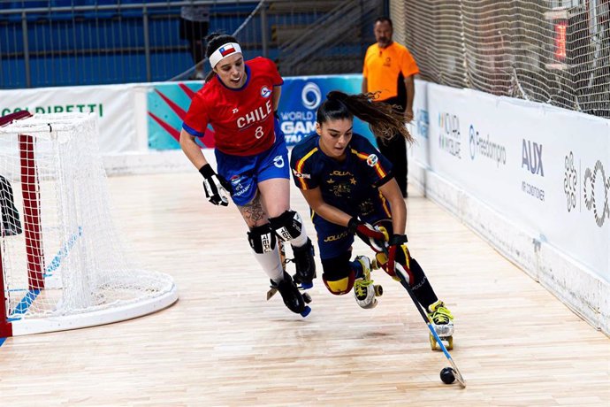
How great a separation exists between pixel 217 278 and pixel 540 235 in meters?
2.41

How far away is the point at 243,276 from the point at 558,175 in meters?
2.84

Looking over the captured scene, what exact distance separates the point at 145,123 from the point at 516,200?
11934 mm

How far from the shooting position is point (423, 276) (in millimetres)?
9633

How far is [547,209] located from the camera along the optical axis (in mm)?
12086

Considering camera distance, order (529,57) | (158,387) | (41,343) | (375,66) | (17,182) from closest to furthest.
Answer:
(158,387) → (41,343) → (529,57) → (375,66) → (17,182)

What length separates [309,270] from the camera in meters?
11.1

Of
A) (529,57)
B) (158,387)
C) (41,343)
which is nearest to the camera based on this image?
(158,387)

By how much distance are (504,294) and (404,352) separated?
2.34 metres

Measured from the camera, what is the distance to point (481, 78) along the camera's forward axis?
17.2m

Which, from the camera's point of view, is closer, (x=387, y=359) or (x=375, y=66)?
(x=387, y=359)

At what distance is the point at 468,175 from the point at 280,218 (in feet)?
20.2

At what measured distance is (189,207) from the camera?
1989 centimetres

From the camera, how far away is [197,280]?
1341 centimetres

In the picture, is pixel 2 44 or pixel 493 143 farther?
pixel 2 44

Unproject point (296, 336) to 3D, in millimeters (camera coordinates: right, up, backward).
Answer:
(-45, -715, -10414)

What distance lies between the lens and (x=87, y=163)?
11969 millimetres

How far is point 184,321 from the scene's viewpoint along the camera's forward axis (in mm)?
11250

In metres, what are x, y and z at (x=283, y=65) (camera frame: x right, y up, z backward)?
(-0.31, 1.96, -27.39)

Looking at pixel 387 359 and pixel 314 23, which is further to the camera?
pixel 314 23

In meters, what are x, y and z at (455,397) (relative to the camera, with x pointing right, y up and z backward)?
(0.64, -0.82, -8.20)

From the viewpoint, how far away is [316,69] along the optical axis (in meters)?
27.0

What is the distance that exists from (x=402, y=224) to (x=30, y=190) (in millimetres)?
3720
